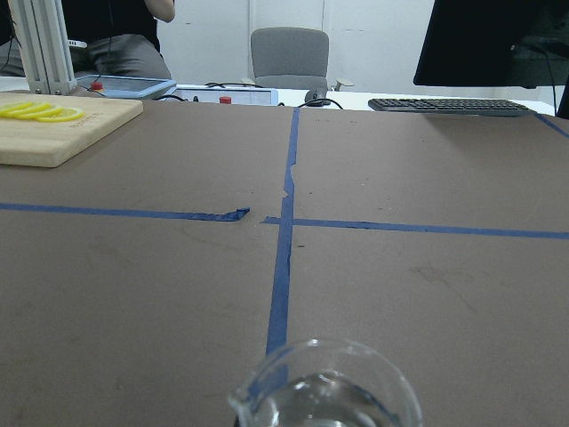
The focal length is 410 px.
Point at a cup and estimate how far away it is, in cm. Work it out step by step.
Location: (316, 382)
Edge pixels: (244, 382), (408, 382)
Span in pixels = 408 - 244 = 164 px
Real span ~ 7.8 cm
Depth = focal length * real span / span in pixels = 410 * 7.8 / 164 = 19.5 cm
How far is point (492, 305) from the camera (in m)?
0.26
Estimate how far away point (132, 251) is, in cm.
29.2
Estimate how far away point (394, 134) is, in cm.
57.7
